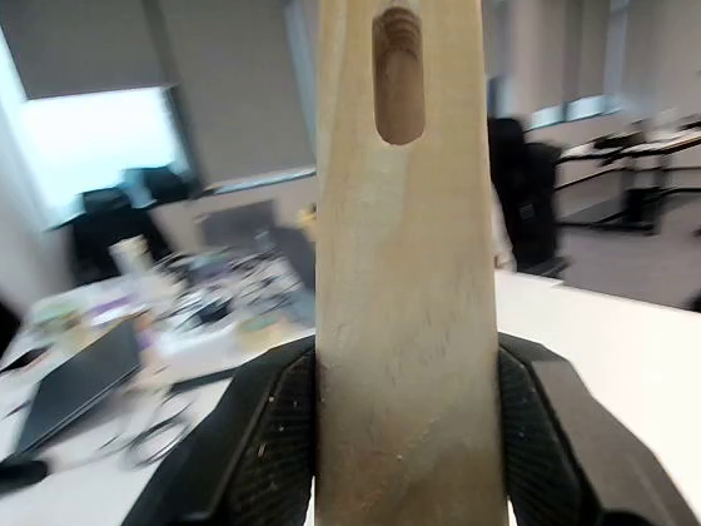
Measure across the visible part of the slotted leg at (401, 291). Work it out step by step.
True size: about 3.8 cm
Edges: (317, 291), (493, 291)
Size in pixels = 493 - 317 = 176 px
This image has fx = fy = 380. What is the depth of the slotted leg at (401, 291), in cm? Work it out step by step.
Depth = focal length * true size / size in pixels = 380 * 3.8 / 176 = 8.2 cm
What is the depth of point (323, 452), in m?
0.08
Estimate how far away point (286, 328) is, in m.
0.84
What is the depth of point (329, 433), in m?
0.08
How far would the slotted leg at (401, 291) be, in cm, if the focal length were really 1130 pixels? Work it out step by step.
Depth = focal length * true size / size in pixels = 1130 * 3.8 / 176 = 24.4 cm
